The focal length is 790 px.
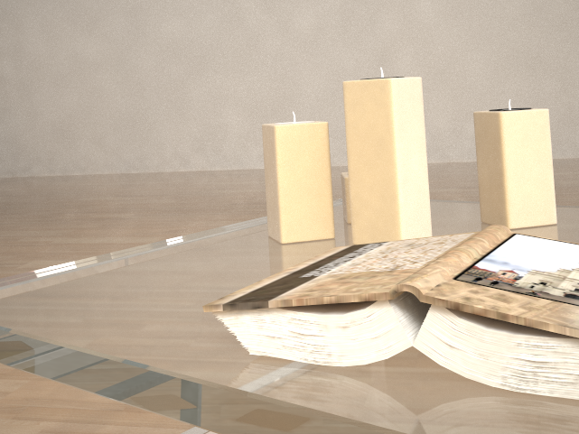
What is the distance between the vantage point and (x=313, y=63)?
4503 mm

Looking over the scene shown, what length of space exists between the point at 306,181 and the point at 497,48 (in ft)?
11.8

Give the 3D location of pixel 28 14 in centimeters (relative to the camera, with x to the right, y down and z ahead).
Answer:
(-168, -128, 491)

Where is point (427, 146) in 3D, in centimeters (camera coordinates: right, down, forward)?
(77, -39, 442)

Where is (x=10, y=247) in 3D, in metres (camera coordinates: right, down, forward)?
(-0.86, 0.09, 2.50)

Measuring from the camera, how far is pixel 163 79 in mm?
4747

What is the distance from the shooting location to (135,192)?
12.5 ft

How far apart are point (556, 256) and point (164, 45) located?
14.3 ft

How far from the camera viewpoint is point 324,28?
4453mm

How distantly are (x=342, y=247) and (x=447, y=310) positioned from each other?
0.25 meters

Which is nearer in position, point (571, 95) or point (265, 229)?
point (265, 229)

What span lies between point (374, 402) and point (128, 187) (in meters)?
3.73

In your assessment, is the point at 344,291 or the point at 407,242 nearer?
the point at 344,291

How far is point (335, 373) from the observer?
0.51 meters

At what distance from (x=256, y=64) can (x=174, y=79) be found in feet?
1.72

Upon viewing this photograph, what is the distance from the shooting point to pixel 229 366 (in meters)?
0.53

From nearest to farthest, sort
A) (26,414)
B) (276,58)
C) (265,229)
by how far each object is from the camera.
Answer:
(265,229), (26,414), (276,58)

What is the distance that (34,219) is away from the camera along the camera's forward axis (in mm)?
3092

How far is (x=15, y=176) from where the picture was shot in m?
5.10

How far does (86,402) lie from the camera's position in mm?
1197

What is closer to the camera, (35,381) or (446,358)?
(446,358)

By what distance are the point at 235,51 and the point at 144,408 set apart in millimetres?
4210

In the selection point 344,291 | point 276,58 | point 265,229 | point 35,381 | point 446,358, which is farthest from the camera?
point 276,58
